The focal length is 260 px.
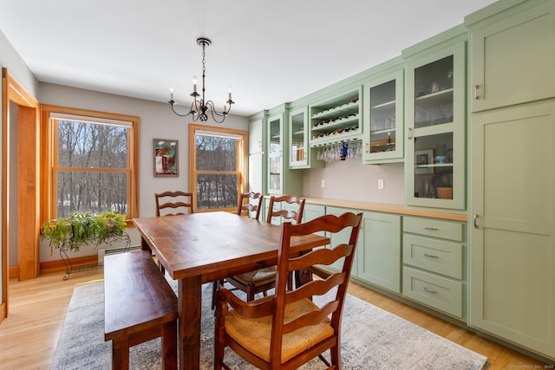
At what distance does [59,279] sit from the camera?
3102 millimetres

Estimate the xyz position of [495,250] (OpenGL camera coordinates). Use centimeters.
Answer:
(157, -47, -184)

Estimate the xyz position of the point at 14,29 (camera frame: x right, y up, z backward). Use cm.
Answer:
(-222, 131, -216)

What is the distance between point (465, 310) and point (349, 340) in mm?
977

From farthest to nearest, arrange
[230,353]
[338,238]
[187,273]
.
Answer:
[338,238], [230,353], [187,273]

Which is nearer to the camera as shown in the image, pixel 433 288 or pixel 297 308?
pixel 297 308

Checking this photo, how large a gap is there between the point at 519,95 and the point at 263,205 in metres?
3.49

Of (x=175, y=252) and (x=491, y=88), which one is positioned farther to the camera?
(x=491, y=88)

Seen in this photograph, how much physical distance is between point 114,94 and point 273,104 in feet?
7.81

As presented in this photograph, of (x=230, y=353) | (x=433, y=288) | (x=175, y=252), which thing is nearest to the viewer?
(x=175, y=252)

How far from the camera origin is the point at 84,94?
11.6 ft

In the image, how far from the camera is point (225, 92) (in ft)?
12.0

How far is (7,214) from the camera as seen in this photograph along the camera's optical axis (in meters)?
2.30

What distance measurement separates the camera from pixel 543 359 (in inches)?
66.6

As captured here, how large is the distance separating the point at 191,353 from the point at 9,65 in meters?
2.98

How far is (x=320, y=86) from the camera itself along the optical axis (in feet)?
11.4

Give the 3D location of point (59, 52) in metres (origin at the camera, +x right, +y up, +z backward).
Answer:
(-2.16, 1.31, -2.54)

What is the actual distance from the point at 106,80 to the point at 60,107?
2.60 feet

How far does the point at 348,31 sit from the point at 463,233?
6.30 feet

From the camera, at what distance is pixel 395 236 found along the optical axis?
2.50m

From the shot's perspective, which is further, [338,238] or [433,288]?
[338,238]

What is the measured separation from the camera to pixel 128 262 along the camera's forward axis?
2072 mm

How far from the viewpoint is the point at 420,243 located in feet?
7.57
